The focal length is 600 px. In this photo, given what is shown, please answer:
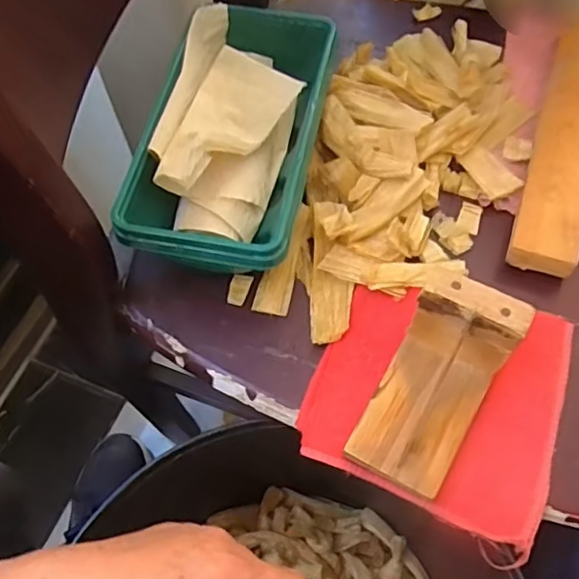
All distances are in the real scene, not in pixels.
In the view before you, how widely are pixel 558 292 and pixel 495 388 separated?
0.098 m

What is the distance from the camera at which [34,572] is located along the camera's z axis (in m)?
0.242

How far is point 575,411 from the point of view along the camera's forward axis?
0.368 m

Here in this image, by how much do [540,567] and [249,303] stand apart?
1.032 feet

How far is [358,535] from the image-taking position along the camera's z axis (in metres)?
0.564

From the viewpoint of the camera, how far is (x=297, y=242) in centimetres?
43.9

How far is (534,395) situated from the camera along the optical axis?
36.7cm

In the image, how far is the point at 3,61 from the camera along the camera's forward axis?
305 millimetres

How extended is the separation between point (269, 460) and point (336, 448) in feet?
0.829

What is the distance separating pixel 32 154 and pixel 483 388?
0.287 metres

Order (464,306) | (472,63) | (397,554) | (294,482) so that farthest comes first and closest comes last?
(294,482)
(397,554)
(472,63)
(464,306)

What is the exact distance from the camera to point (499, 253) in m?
0.428

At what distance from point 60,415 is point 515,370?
67.9 centimetres

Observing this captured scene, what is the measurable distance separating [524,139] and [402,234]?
5.31 inches

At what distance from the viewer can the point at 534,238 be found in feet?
1.329

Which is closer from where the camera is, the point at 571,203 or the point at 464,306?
the point at 464,306

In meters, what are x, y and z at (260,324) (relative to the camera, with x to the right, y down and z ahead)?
(-0.020, 0.025, 0.414)

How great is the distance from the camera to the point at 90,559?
9.87 inches

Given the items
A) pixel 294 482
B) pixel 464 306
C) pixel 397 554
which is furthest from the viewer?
pixel 294 482

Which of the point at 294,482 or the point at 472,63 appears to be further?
the point at 294,482

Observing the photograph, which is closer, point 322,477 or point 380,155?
point 380,155

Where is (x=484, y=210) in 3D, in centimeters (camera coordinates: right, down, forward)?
(14.6, -5.8, 44.5)

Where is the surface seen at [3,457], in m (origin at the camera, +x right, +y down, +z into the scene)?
(-0.381, 0.226, 0.798)
